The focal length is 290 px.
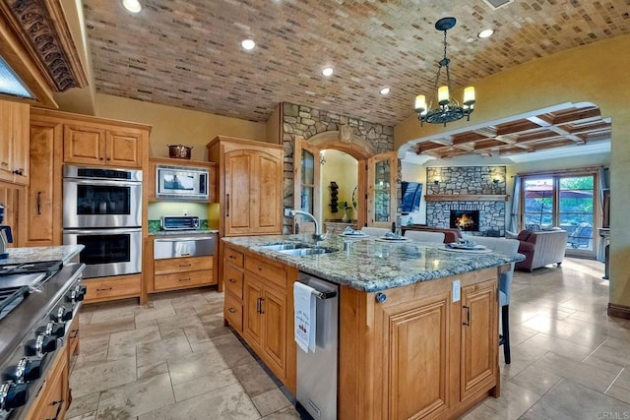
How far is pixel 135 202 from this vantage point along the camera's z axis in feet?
11.8

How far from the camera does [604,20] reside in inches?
126

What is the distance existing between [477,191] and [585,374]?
8.23 meters

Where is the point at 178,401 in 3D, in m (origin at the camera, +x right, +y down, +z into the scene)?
(-0.87, 1.23, 1.83)

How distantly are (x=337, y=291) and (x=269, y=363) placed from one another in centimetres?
103

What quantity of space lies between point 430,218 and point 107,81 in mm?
9327

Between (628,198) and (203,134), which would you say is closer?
(628,198)

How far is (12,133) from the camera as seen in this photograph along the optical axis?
6.89 ft

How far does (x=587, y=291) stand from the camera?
4.33 m

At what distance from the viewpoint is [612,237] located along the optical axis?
3432 mm

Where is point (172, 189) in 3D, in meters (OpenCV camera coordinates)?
(-2.03, -0.30, 4.09)

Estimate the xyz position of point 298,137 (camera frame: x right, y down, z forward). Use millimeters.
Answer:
(-269, -1208, 4746)

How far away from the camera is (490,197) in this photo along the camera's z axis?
9117mm

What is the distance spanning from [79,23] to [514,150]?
968cm

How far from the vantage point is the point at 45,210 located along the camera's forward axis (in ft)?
10.3

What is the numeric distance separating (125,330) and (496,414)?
10.6 feet

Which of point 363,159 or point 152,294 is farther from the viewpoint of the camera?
point 363,159

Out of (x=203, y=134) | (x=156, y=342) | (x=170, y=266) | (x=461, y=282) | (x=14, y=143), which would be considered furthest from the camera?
(x=203, y=134)

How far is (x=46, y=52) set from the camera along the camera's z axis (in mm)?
1001

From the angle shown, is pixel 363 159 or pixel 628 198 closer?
pixel 628 198

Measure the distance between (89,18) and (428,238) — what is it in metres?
4.21

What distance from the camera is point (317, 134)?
5.11m

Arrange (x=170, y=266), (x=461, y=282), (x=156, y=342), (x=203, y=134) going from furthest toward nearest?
(x=203, y=134) > (x=170, y=266) > (x=156, y=342) > (x=461, y=282)
